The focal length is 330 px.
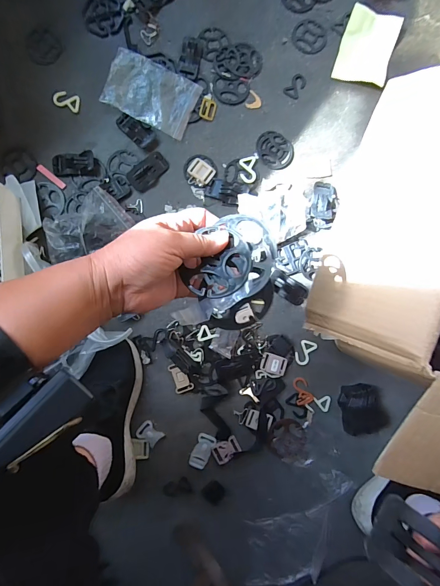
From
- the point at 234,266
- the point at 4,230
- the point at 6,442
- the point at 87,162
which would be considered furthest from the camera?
the point at 87,162

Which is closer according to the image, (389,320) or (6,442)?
(6,442)

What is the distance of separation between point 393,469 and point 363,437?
8.14 inches

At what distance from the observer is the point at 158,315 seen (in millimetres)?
558

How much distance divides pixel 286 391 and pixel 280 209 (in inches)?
12.10

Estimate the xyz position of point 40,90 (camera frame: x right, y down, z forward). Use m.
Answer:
(-0.301, -0.339, 0.548)

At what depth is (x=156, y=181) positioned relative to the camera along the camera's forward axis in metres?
0.557

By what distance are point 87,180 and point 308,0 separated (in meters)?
0.502

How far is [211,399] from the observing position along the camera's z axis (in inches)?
21.61

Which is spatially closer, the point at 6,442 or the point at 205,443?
the point at 6,442

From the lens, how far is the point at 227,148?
564 mm

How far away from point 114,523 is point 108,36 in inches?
32.06

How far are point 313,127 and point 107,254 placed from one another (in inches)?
19.26

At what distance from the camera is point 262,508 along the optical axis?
0.546 meters

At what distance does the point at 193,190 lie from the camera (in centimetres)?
55.6

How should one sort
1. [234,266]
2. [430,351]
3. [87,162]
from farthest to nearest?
[87,162], [430,351], [234,266]

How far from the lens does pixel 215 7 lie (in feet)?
1.864

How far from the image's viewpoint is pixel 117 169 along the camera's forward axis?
1.812 feet

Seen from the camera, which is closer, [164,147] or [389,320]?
[389,320]

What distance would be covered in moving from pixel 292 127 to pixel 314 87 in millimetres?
82

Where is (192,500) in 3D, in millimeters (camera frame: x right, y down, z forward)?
(-47, 348, 548)

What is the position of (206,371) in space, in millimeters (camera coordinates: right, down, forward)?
(-23, 131, 548)

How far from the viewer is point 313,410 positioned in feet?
1.822
